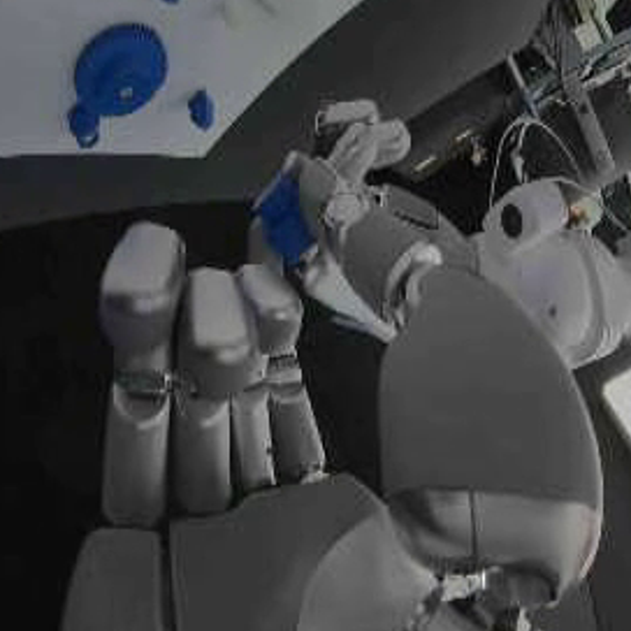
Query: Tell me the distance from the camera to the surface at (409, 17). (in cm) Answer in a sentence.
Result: The camera is separated from the surface at (409, 17) by 26.4 centimetres.
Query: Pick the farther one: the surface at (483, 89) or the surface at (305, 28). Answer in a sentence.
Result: Of the surface at (483, 89) and the surface at (305, 28), the one sitting further away is the surface at (483, 89).
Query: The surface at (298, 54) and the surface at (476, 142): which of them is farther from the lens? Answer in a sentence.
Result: Given the surface at (298, 54) and the surface at (476, 142), the farther one from the lens is the surface at (476, 142).
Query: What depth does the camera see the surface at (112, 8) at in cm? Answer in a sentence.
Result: The camera is separated from the surface at (112, 8) by 11.6 centimetres.
